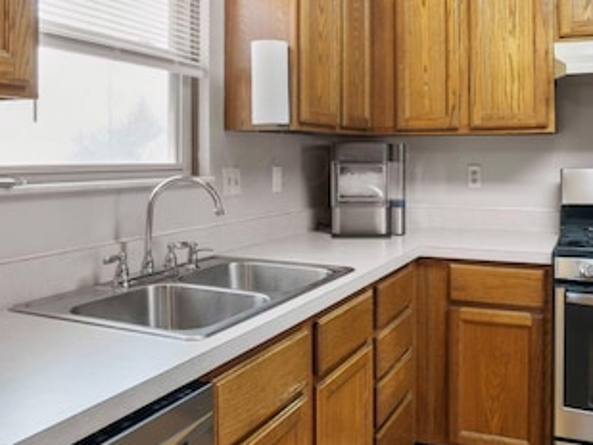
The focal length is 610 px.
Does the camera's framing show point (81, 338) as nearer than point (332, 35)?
Yes

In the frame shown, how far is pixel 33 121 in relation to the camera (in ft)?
5.61

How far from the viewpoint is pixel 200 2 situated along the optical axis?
2192 mm

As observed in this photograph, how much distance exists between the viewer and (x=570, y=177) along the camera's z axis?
2.64 metres

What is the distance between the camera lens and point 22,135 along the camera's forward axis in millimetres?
1681

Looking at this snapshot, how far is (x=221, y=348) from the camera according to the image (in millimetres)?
1247

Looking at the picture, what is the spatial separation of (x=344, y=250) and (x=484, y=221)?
953 millimetres

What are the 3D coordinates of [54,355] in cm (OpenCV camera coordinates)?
(-44, 24, 120)

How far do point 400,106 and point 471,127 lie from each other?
351mm

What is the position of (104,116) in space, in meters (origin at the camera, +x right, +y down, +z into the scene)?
(-0.59, -0.33, 1.93)

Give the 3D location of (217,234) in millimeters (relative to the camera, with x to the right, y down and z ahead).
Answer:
(-283, 40, 2298)

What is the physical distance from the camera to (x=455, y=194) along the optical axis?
9.93 ft

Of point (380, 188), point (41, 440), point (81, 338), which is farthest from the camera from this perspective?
point (380, 188)

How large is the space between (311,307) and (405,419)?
1.09 metres

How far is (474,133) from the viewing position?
2668 mm

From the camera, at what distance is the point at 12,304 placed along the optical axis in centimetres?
158

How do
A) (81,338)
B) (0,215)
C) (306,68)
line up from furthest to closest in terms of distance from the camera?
(306,68) → (0,215) → (81,338)

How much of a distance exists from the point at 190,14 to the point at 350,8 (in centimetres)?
77

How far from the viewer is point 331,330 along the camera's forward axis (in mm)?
1734

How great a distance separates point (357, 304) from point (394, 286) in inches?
14.3

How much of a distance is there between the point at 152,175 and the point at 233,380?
37.4 inches

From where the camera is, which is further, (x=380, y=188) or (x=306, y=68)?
(x=380, y=188)

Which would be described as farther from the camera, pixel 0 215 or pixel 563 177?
pixel 563 177
